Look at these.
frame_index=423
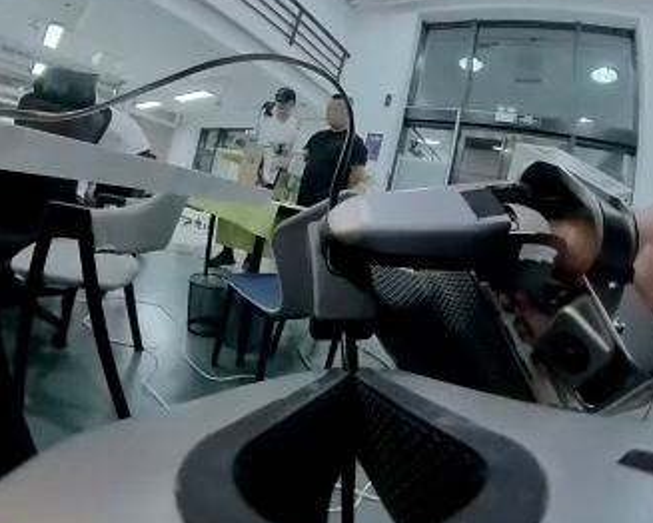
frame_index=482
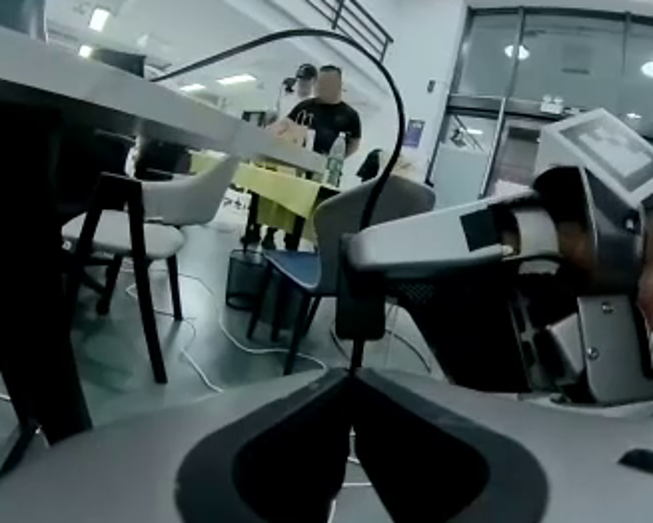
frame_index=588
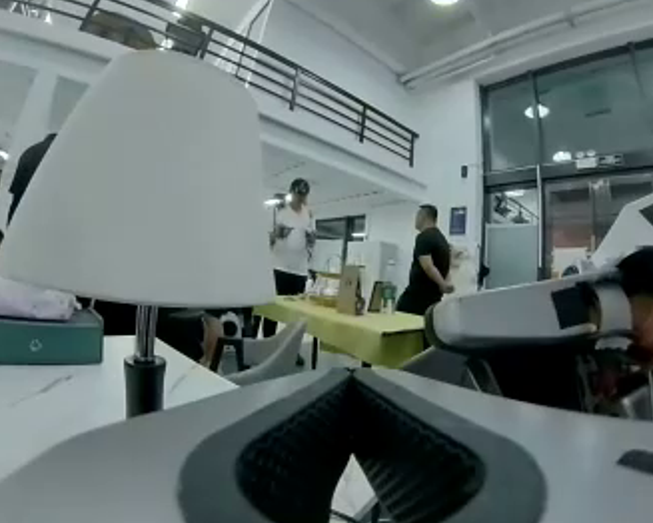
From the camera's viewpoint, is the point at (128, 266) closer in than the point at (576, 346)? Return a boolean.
false

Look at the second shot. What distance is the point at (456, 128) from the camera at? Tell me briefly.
About 13.4ft.

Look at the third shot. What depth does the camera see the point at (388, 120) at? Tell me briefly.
The camera is 14.9ft from the point at (388, 120).

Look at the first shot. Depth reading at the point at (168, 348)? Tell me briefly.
I'd say 4.2ft.

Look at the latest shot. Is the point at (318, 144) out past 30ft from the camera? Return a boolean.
false

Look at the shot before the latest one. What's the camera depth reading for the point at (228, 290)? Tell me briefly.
The camera is 5.2ft from the point at (228, 290).

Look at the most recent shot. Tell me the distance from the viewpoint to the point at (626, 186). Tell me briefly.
About 8.9ft.

